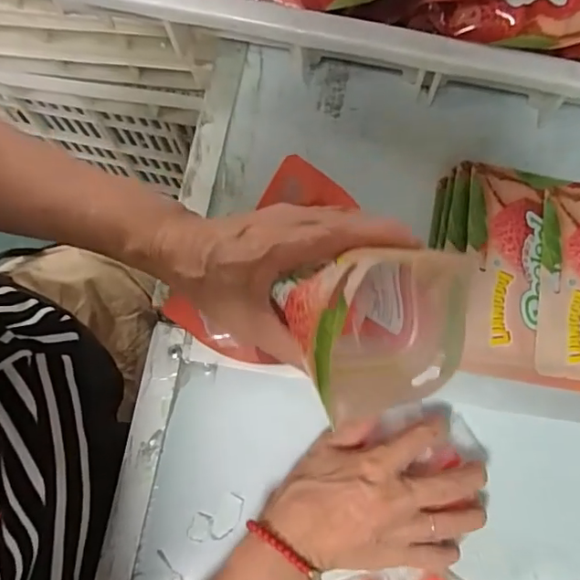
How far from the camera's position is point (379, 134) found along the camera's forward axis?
44.2 centimetres

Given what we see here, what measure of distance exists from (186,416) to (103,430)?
6.9cm

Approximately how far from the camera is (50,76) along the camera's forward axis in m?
0.713

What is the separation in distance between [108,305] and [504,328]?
13.85 inches

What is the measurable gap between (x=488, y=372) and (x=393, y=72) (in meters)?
0.265

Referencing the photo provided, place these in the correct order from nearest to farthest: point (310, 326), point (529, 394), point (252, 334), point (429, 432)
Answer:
point (310, 326)
point (252, 334)
point (429, 432)
point (529, 394)

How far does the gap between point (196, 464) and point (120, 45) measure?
0.503m

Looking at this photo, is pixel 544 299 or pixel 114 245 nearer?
pixel 114 245

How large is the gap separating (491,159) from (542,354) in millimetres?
168

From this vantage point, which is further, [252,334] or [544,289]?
[544,289]

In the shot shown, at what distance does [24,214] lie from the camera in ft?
1.056

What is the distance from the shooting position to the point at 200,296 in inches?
11.90

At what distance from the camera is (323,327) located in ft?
0.748

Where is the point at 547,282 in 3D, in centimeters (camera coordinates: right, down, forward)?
(20.2, -0.4, 39.1)

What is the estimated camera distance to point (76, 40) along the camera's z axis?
65.2cm

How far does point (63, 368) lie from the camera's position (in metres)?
0.398

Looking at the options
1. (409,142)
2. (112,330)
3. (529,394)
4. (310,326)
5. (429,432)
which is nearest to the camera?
(310,326)

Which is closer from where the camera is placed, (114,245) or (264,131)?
(114,245)

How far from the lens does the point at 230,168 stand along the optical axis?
44.3 cm

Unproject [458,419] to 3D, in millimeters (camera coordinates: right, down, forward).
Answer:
(126, 97, 372)

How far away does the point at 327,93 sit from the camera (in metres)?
0.458

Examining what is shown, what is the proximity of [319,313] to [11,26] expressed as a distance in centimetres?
59.2

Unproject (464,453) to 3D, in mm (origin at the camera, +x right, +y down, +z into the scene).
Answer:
(124, 117, 352)
